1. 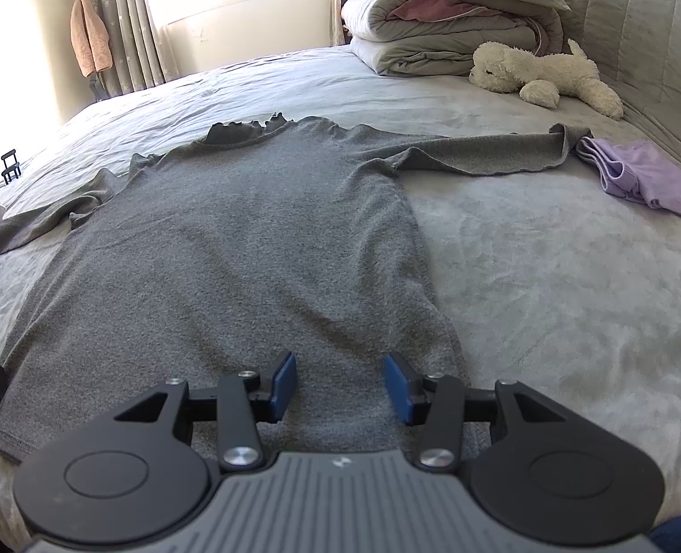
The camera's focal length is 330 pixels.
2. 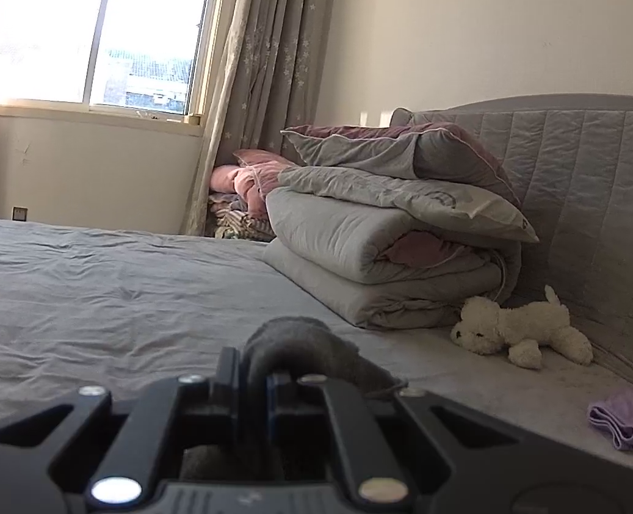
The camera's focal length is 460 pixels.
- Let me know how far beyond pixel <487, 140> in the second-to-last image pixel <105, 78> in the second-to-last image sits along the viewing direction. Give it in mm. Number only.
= 1504
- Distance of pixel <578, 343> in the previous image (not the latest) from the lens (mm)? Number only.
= 152
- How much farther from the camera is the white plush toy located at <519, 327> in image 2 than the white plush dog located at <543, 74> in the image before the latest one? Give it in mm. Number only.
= 410
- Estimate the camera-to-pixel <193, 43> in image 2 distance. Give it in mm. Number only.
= 2561
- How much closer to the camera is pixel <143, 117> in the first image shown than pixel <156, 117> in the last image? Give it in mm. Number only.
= 1742
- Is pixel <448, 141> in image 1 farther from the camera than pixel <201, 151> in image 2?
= no
